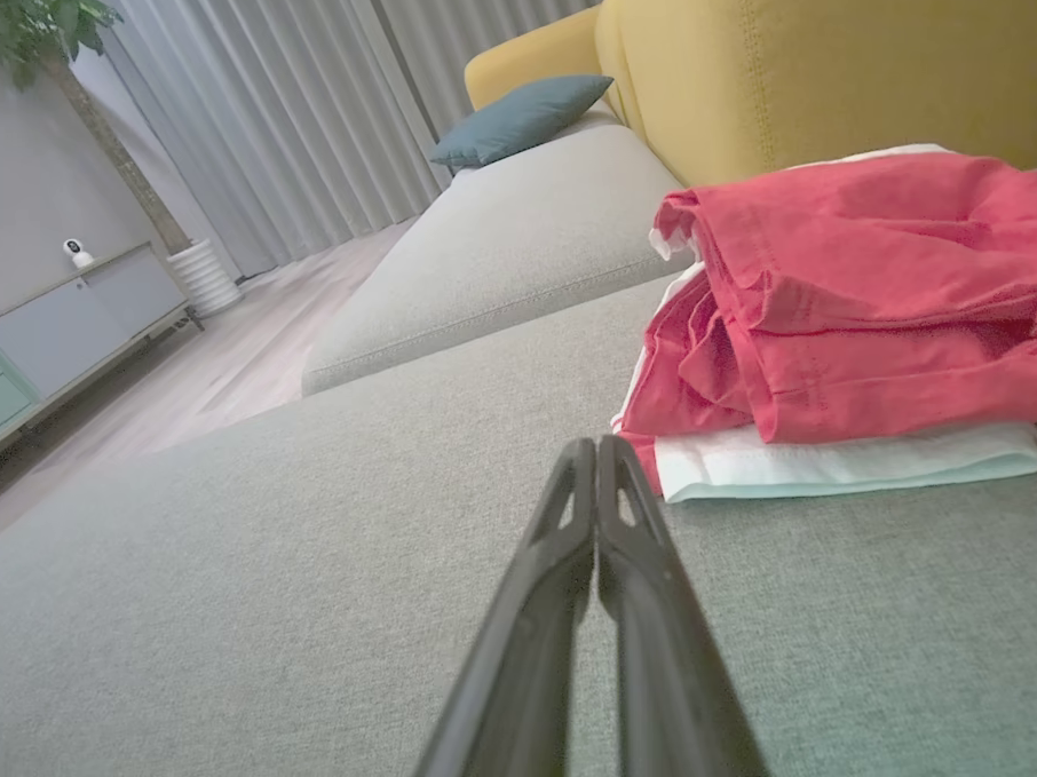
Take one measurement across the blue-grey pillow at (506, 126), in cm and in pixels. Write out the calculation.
Physical size ~ 61.1 cm
Opposite edges: (433, 163), (607, 76)
Size in pixels = sqrt((607 - 433)**2 + (163 - 76)**2) = 195 px
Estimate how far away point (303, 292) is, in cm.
282.9
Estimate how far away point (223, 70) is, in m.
3.265
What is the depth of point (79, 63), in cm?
296.2
